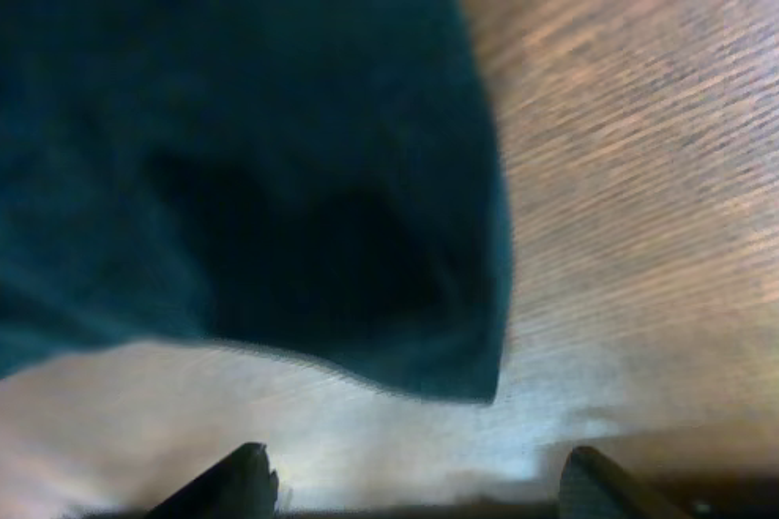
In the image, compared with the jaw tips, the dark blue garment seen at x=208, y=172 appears higher.
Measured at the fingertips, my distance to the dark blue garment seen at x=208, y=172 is 79 mm.
